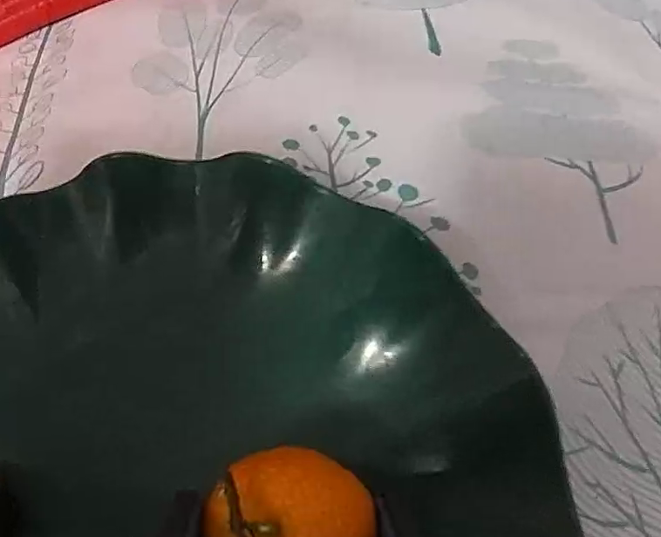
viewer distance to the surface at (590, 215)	160 mm.
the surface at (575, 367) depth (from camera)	140 mm.
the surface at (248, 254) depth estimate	144 mm.
